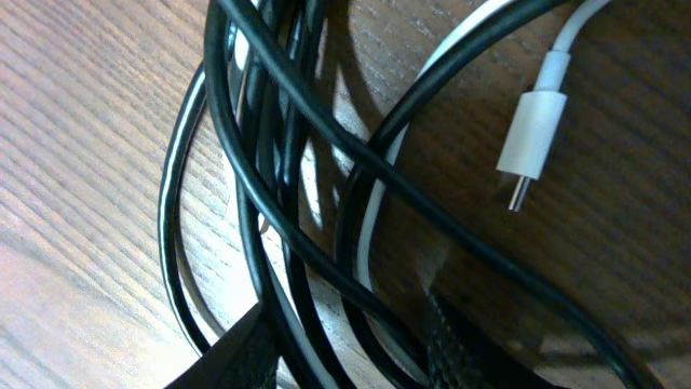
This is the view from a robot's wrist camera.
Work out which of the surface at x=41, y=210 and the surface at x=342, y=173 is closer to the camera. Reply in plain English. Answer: In the depth comparison of the surface at x=41, y=210 and the surface at x=342, y=173, the closer one is the surface at x=342, y=173.
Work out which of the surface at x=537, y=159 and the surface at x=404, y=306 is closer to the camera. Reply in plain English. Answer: In the depth comparison of the surface at x=537, y=159 and the surface at x=404, y=306, the closer one is the surface at x=537, y=159.
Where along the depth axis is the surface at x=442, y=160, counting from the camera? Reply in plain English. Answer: The camera is separated from the surface at x=442, y=160 by 8.1 centimetres.
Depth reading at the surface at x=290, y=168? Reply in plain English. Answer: The surface at x=290, y=168 sits 8.1 centimetres from the camera.
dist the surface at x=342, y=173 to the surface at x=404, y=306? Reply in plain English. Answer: Measured point to point, the surface at x=342, y=173 and the surface at x=404, y=306 are 4.0 centimetres apart.
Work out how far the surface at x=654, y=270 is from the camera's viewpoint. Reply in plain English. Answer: From the lens, the surface at x=654, y=270 is about 7.7 centimetres away.
